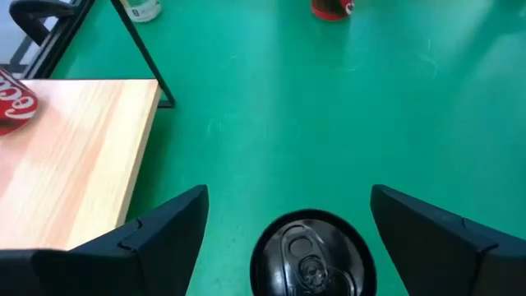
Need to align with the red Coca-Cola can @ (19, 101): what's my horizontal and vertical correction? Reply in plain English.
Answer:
Move the gripper 27 centimetres to the left and 1 centimetre up.
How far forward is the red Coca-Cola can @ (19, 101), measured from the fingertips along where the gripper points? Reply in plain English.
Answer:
That'd be 18 centimetres.
